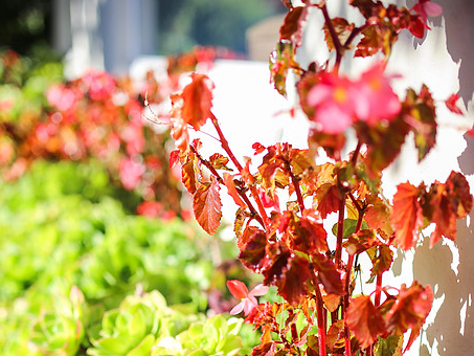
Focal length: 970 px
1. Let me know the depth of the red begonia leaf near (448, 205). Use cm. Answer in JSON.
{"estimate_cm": 73.0}
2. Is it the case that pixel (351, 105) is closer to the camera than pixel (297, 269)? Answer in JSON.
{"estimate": true}
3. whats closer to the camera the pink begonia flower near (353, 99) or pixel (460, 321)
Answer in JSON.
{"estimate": "pink begonia flower near (353, 99)"}
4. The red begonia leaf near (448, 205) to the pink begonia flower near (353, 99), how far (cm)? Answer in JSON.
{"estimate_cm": 15.0}
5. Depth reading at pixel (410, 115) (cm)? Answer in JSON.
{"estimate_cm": 68.1}
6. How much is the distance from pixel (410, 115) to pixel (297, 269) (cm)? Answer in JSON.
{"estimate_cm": 14.6}
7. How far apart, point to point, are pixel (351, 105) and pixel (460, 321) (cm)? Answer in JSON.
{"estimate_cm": 30.1}
